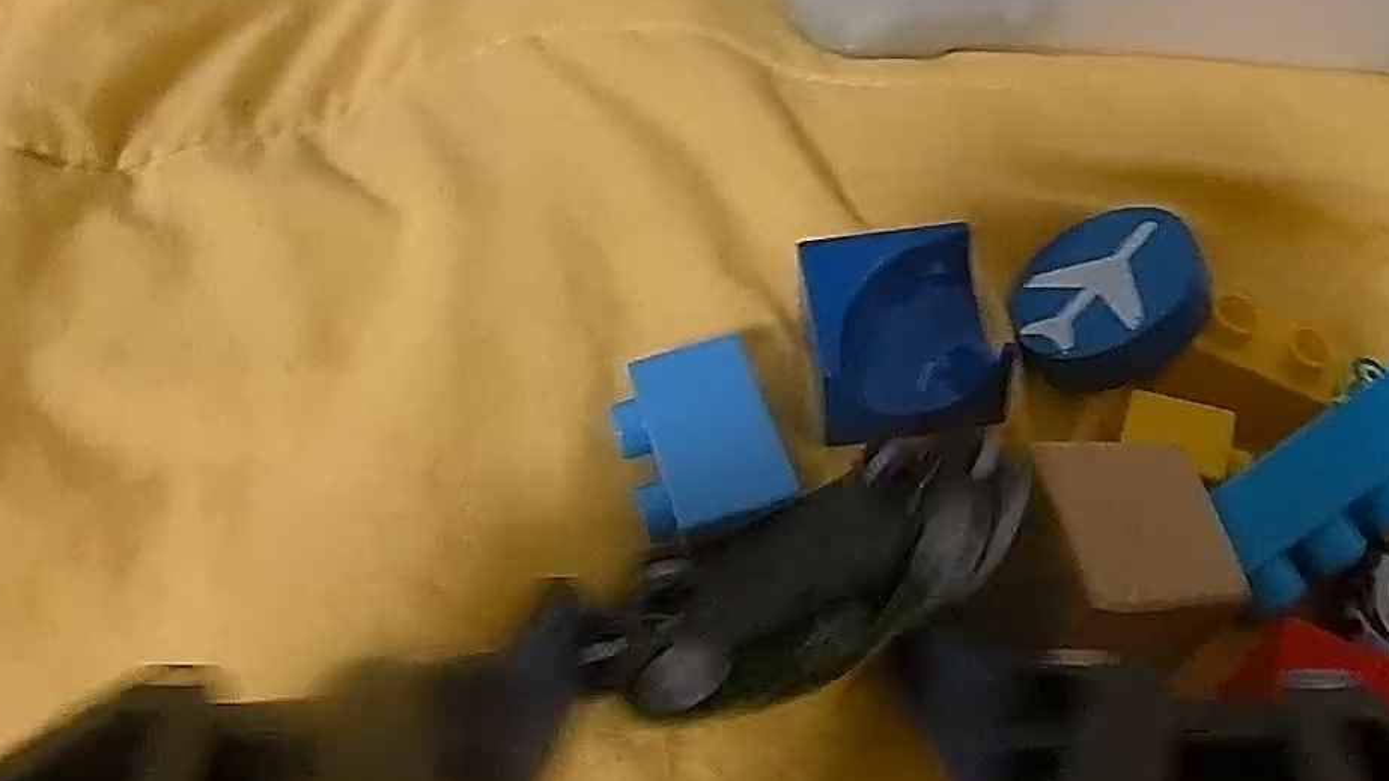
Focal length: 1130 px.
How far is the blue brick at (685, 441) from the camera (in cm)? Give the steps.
Actual size ≈ 2.1 cm
Opposite edges: (639, 460), (766, 409)
Size in pixels = √((766 − 639)² + (460 − 409)²) = 137 px
Depth = focal length × actual size ÷ size in pixels = 1130 × 2.1 ÷ 137 = 17.3 cm
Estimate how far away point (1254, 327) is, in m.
0.188
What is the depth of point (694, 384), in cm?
17.7
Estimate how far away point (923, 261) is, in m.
0.190
